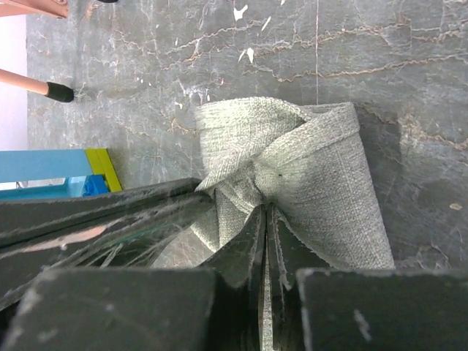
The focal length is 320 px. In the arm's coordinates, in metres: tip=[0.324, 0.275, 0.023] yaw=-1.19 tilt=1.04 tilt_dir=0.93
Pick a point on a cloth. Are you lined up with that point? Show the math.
Cloth: at (284, 151)
Going straight down, the gripper lands at: (287, 208)
Offset right in the image: about 0.026 m
Offset up in the image: about 0.027 m
Image right, in the arm's axes = (cos(yaw), sin(yaw)) = (cos(-1.19), sin(-1.19)) = (0.372, -0.928)
Image up, in the arm's axes = (-sin(yaw), cos(yaw)) = (0.928, 0.372)
Move = offset right * image right + offset up * image up = 0.026 * (0.372, -0.928) + 0.027 * (0.928, 0.372) = (0.035, -0.014) m
Goal = tip + move = (0.324, 0.275) + (0.035, -0.014) = (0.359, 0.261) m
Length of the move = sqrt(0.035^2 + (-0.014)^2) = 0.038 m
Lined up (within 0.02 m)? 0.038 >= 0.02, so no
